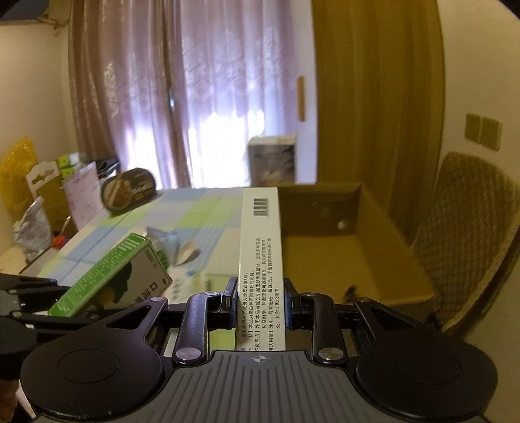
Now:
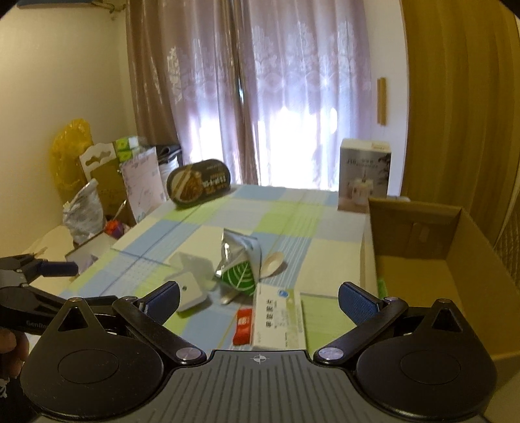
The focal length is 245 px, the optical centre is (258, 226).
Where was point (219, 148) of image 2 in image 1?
[154, 158]
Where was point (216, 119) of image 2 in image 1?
[150, 130]
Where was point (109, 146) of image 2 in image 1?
[52, 164]
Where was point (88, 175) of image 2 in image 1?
[35, 194]
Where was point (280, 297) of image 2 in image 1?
[187, 276]
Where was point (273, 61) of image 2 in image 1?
[202, 70]
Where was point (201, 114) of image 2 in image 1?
[136, 126]
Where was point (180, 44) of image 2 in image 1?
[116, 59]
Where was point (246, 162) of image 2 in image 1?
[180, 169]
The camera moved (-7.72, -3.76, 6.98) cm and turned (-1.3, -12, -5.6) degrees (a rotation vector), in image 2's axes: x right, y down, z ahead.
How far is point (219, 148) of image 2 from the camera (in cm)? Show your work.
Match in image 1: (154, 158)
Lens distortion: too large to triangulate
Estimated depth ≈ 163.6 cm
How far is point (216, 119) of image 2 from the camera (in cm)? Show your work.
Match in image 1: (150, 130)
Lens distortion: too large to triangulate
Estimated depth ≈ 153.9 cm
